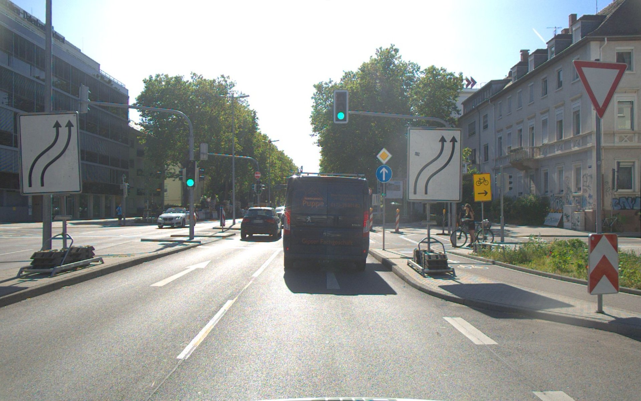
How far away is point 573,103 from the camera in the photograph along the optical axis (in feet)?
120

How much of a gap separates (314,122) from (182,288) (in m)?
57.4

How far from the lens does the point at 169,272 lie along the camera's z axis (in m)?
11.9

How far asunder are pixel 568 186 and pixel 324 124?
33.2m

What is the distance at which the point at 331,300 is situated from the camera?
28.0 feet

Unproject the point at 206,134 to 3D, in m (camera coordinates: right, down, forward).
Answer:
(-15.68, -7.80, 70.58)

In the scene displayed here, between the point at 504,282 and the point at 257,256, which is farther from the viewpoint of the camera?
the point at 257,256

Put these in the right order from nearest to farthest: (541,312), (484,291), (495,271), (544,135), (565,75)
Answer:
(541,312), (484,291), (495,271), (565,75), (544,135)

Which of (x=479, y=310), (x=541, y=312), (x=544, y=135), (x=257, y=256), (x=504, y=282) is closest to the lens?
(x=541, y=312)

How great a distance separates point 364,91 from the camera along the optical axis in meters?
63.9

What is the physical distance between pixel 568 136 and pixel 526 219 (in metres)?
6.70

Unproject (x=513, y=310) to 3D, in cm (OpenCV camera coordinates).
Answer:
(271, 156, 776)

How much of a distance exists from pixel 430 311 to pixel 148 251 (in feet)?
36.6

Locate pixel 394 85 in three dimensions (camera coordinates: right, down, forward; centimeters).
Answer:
(823, -1271, 6439)

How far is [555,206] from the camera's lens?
39444mm

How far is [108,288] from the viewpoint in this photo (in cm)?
961

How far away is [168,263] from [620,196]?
3027cm

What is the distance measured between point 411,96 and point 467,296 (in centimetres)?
6161

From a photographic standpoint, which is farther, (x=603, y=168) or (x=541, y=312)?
(x=603, y=168)

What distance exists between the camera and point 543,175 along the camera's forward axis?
41.8 metres

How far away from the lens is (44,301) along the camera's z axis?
8.34m

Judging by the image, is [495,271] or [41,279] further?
[495,271]

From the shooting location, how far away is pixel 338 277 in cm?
1162
